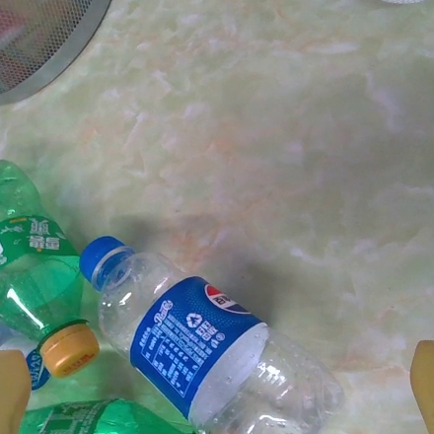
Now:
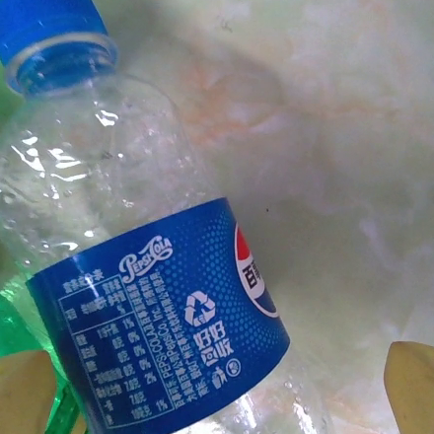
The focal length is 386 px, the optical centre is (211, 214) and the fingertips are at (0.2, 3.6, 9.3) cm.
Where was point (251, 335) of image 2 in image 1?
[226, 321]
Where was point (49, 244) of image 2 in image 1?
[128, 331]
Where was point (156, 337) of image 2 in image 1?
[180, 340]
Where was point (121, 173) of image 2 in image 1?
[143, 286]
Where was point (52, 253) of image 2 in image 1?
[131, 335]
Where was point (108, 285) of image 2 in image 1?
[153, 331]
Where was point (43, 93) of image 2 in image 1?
[106, 280]
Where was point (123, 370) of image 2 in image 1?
[174, 362]
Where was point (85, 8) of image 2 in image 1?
[111, 241]
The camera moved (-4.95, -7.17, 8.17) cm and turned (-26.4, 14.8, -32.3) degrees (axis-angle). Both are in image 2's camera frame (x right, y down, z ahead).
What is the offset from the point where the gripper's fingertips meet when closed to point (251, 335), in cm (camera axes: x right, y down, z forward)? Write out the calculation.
Match in image 1: (226, 321)
Lens distortion: small
Without the rotation = (226, 321) rotated by (26.4, -14.8, 32.3) degrees = (118, 111)
Parallax in y = 111 - 335 = -224 px
Pixels from centre = 111 - 214 = -103 px
Depth = (focal length · move down - pixels from centre · move ahead) / parallax = (386 · (-7.17) - (-103) · 8.17) / (-224) = (-2767.62 - (-841.51)) / (-224) = -1926.11 / (-224) = 8.6 cm
Right of the camera = (x - centre x) · depth / focal length = (251 - 211) · 8.6 / 386 = 0.9 cm
Down from the camera = (y - centre y) · depth / focal length = (335 - 214) · 8.6 / 386 = 2.7 cm
From the fingertips = (right, down, depth) - fingertips = (0.9, 2.7, 8.6) - (0.2, 3.6, 9.3) = (0.7, -0.9, -0.7) cm
Is that point where the fingertips would close? maybe
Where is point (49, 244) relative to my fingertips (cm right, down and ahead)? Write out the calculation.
Match in image 1: (128, 331)
Lens distortion: small
Without the rotation = (128, 331) rotated by (26.4, -14.8, 32.3) degrees = (14, 61)
Parallax in y = 61 - 244 = -183 px
Pixels from centre = 61 - 214 = -153 px
Depth = (focal length · move down - pixels from centre · move ahead) / parallax = (386 · (-7.17) - (-153) · 8.17) / (-183) = (-2767.62 - (-1250.01)) / (-183) = -1517.61 / (-183) = 8.3 cm
Right of the camera = (x - centre x) · depth / focal length = (49 - 211) · 8.3 / 386 = -3.5 cm
Down from the camera = (y - centre y) · depth / focal length = (244 - 214) · 8.3 / 386 = 0.6 cm
From the fingertips = (right, down, depth) - fingertips = (-3.5, 0.6, 8.3) - (0.2, 3.6, 9.3) = (-3.7, -3.0, -1.0) cm
Is that point where the fingertips would close? no
